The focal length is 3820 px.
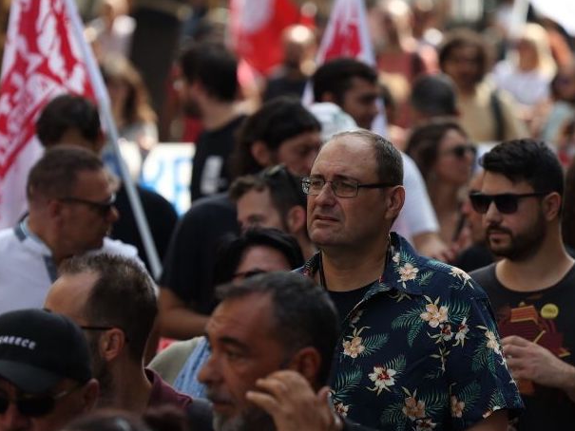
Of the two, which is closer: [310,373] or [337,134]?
[310,373]

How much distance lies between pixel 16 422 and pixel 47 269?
4.55 m

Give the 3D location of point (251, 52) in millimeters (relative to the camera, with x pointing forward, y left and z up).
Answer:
(34691, 328, 1480)

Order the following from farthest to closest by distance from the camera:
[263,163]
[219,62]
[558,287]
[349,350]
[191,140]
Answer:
[191,140], [219,62], [263,163], [558,287], [349,350]

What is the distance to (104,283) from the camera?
1104 centimetres

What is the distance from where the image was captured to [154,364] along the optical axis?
1283 cm

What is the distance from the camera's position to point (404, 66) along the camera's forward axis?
30.9 meters

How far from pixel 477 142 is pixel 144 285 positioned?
1298 centimetres

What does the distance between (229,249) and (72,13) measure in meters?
5.64

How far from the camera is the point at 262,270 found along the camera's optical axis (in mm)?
12680

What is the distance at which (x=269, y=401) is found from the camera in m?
8.20

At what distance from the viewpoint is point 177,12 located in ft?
140

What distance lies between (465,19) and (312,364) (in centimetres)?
5696

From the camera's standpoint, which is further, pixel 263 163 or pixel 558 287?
pixel 263 163

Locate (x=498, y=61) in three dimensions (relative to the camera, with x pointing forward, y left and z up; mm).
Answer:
(45860, -2534, 1855)

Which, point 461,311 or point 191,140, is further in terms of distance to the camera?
point 191,140

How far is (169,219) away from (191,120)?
1050 cm

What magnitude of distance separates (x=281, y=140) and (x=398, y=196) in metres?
5.17

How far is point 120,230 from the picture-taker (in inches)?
673

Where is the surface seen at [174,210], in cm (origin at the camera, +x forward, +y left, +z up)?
(1755, 52, 2)

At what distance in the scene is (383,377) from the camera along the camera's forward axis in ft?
33.9

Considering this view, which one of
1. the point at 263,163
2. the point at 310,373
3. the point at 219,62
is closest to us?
the point at 310,373

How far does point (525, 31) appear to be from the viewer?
104ft
